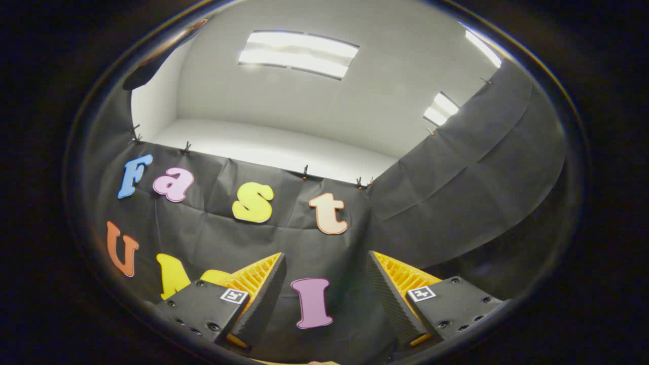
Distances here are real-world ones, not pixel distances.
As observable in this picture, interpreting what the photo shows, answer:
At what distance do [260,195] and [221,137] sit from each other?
162.3 cm

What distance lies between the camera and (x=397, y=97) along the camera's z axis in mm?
1794

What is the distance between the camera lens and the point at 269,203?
3.327ft

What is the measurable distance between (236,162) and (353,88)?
1.76m

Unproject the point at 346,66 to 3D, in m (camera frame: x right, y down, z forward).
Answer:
(0.256, -1.618, 1.422)

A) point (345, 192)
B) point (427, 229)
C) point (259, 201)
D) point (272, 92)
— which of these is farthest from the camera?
point (272, 92)

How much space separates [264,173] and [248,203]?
0.31 meters

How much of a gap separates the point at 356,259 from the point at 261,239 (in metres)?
0.65

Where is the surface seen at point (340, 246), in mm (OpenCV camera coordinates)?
(101, 449, 996)

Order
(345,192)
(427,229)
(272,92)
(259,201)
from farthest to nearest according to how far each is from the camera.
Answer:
(272,92), (345,192), (259,201), (427,229)

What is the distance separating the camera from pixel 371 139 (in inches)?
105.44

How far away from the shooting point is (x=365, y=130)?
248.0 cm

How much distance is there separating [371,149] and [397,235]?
2350 millimetres

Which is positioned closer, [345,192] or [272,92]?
[345,192]

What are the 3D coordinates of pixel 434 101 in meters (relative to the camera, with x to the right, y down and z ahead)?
(1.666, -1.473, 1.727)

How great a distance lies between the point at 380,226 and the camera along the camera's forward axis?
1113 millimetres

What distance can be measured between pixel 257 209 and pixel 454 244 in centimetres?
111.6

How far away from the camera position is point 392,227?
995 mm

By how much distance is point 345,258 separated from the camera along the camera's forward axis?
95.3 cm

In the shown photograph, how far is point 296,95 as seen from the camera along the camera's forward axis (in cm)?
184.5

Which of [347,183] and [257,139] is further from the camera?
[257,139]

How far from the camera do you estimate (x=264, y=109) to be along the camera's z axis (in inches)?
79.17
